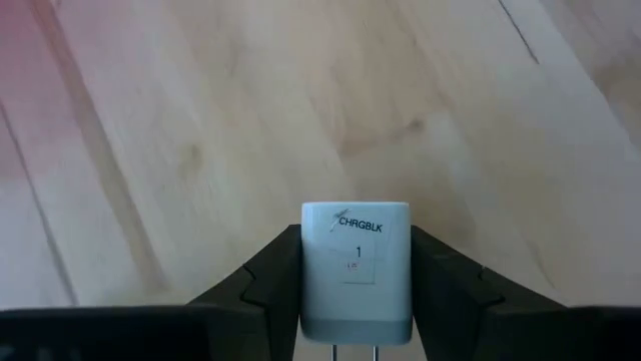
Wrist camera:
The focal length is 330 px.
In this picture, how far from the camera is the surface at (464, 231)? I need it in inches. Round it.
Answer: Looks like 5 inches.
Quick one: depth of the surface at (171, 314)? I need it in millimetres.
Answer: About 35 millimetres from the camera.
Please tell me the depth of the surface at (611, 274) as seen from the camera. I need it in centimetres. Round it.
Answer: The surface at (611, 274) sits about 12 centimetres away.
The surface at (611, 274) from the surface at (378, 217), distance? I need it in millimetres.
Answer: About 103 millimetres.
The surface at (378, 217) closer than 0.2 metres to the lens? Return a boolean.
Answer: true
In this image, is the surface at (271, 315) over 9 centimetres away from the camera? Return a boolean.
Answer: false
